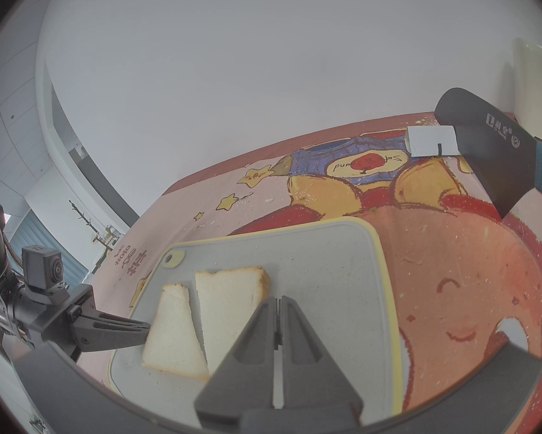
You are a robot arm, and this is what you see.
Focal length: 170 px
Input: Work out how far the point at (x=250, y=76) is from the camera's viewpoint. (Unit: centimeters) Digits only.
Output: 28.1
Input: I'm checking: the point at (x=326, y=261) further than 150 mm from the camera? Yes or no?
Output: no
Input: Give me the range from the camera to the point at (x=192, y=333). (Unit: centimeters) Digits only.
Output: 9.7
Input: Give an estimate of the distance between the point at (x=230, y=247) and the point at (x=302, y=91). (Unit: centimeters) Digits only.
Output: 31.5
